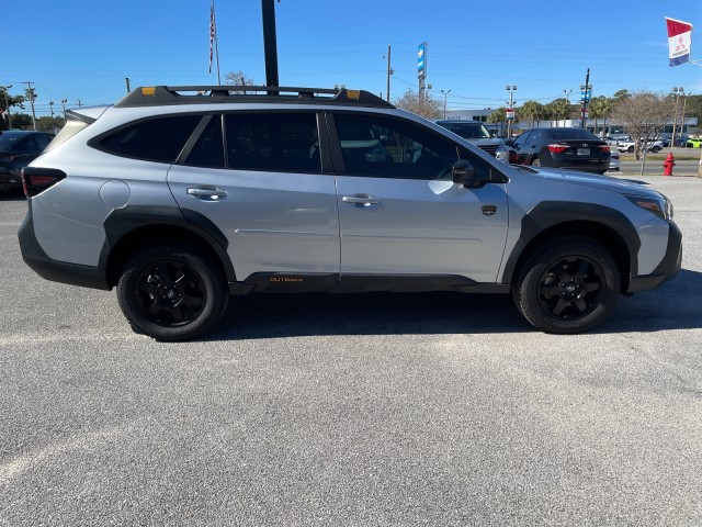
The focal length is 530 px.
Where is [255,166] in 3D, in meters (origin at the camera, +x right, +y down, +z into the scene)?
(-0.73, -0.73, 3.98)

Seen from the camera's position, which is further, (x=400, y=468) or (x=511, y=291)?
(x=511, y=291)

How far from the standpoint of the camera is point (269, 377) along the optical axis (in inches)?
141

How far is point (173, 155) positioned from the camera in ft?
13.0

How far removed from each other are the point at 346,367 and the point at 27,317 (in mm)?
3007

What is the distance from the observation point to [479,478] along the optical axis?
256 centimetres

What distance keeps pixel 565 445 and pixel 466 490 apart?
0.71 meters

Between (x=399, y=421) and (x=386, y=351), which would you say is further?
(x=386, y=351)

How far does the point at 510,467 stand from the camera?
264cm

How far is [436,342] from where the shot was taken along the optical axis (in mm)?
4188

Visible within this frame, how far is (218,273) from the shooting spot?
161 inches

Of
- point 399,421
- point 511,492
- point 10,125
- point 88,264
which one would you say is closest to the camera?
point 511,492

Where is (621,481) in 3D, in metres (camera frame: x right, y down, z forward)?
(1.31, 1.05, 2.54)

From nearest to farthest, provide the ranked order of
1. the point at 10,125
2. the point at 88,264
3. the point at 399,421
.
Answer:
1. the point at 399,421
2. the point at 88,264
3. the point at 10,125

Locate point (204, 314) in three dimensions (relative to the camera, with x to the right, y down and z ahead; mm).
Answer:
(-1146, 399, 4117)

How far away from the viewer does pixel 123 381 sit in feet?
11.5

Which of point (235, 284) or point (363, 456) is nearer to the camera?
point (363, 456)

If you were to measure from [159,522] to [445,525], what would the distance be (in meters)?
1.23

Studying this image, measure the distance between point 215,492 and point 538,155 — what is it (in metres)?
13.6

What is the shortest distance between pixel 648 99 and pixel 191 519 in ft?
123

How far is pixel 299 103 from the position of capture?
4117 mm

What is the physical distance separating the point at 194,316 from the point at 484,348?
89.9 inches

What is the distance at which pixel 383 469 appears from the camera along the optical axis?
8.59 ft
